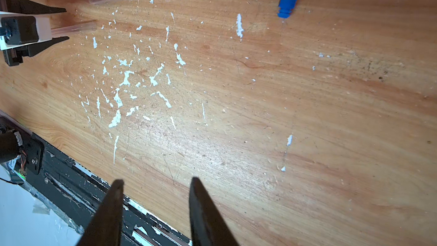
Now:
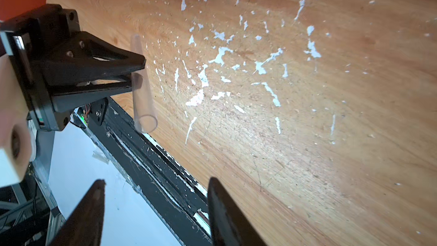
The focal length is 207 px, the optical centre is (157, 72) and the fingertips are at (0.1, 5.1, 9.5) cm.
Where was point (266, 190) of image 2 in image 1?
[177, 182]
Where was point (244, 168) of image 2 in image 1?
[159, 168]
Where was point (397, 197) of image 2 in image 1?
[248, 152]
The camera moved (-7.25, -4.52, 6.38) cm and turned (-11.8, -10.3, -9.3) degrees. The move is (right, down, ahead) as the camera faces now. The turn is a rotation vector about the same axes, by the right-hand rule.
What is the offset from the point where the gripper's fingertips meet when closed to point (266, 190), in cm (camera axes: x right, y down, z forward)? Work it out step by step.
Same point in image 1: (177, 182)
Lens distortion: small
With the camera's turn undone = (177, 182) rotated by (11.8, 10.3, 9.3) degrees = (198, 139)
Parallax in x = 198 − 266 = -68 px
Pixels from centre = 198 − 157 = 41 px
Depth = (focal length × move right − pixels from centre × move ahead) / parallax = (207 × (-7.25) − 41 × 6.38) / (-68) = (-1500.75 − 261.58) / (-68) = -1762.33 / (-68) = 25.9 cm
Right of the camera ≈ 13.8 cm
Down from the camera ≈ 13.9 cm
Offset = (right, down, depth) − fingertips = (13.8, 13.9, 25.9) − (0.1, 5.1, 9.5) = (13.7, 8.8, 16.4) cm
If I closed now, would that point be between the fingertips? no
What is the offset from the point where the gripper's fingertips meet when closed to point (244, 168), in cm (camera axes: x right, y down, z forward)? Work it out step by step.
Same point in image 1: (159, 168)
Lens distortion: small
With the camera's turn undone = (159, 168) rotated by (11.8, 10.3, 9.3) degrees = (184, 123)
Parallax in x = 184 − 244 = -60 px
Pixels from centre = 184 − 157 = 27 px
Depth = (focal length × move right − pixels from centre × move ahead) / parallax = (207 × (-7.25) − 27 × 6.38) / (-60) = (-1500.75 − 172.26) / (-60) = -1673.01 / (-60) = 27.9 cm
Right of the camera ≈ 11.9 cm
Down from the camera ≈ 12.1 cm
Offset = (right, down, depth) − fingertips = (11.9, 12.1, 27.9) − (0.1, 5.1, 9.5) = (11.8, 7.0, 18.4) cm
If I closed now, would that point be between the fingertips? no
